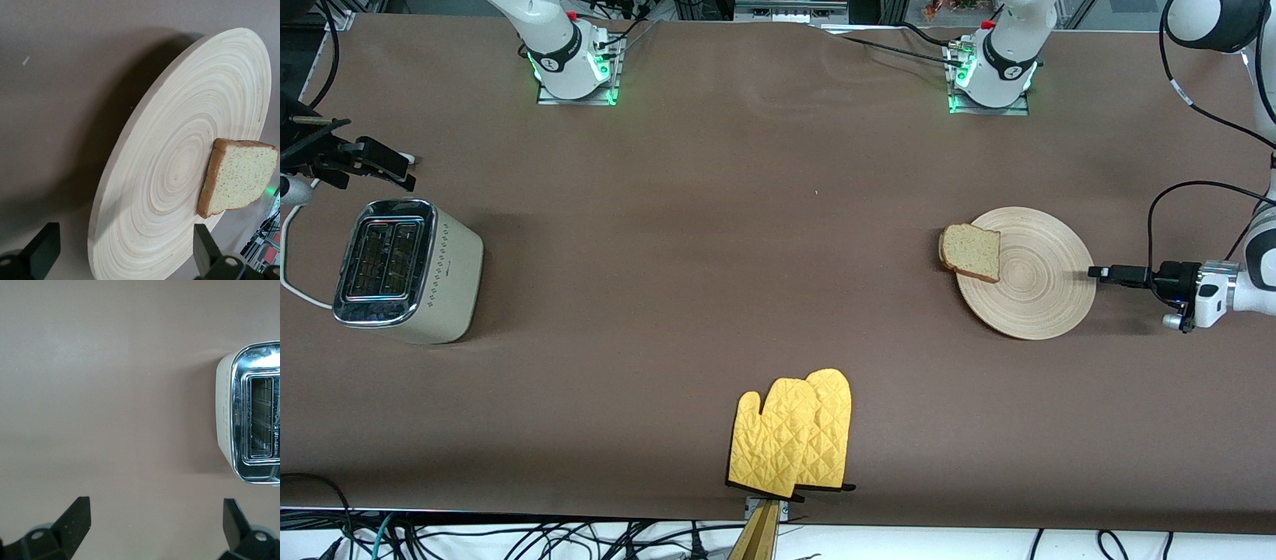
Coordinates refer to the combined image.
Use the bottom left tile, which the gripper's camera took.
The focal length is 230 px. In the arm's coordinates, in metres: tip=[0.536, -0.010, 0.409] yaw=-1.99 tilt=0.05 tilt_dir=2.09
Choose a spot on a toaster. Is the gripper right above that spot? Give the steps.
Toaster: pixel (277, 411)
Where the gripper would land: (172, 418)
Offset right in the picture ≈ 0.186 m
Offset up in the picture ≈ 0.037 m
Picture right, in the arm's axes = (cos(yaw), sin(yaw)) = (cos(-1.99), sin(-1.99)) = (-0.407, -0.913)
Picture up, in the arm's axes = (-sin(yaw), cos(yaw)) = (0.913, -0.407)
Move = offset right · picture right + offset up · picture up = 0.186 · (-0.407, -0.913) + 0.037 · (0.913, -0.407) = (-0.042, -0.185) m
Target = tip + move = (0.536, -0.010) + (-0.042, -0.185) = (0.494, -0.195) m
Length of the move = √((-0.042)² + (-0.185)²) = 0.190 m
Lined up (within 0.02 m)? 0.190 ≥ 0.02, so no
